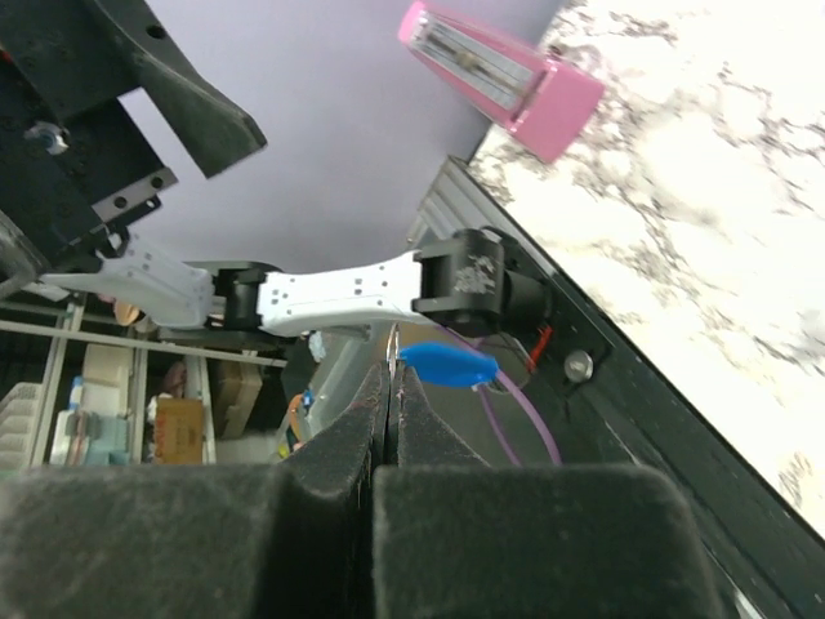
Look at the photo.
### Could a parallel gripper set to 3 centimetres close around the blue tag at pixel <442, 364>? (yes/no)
Yes

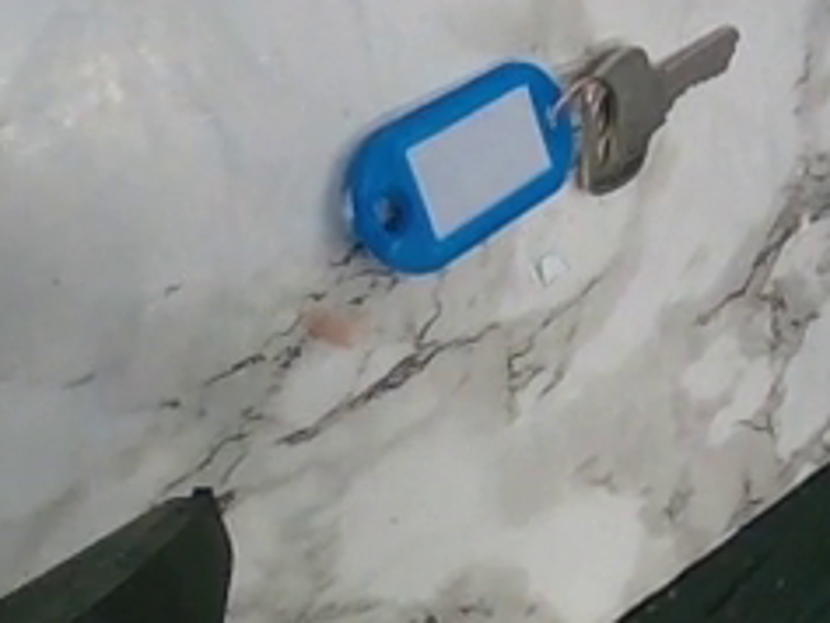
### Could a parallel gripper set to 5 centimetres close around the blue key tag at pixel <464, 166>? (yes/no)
Yes

